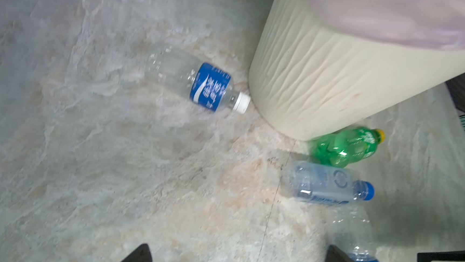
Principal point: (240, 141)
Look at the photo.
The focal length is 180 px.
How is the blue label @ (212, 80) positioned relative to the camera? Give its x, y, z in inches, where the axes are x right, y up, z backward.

[-1.5, 3.7, -10.7]

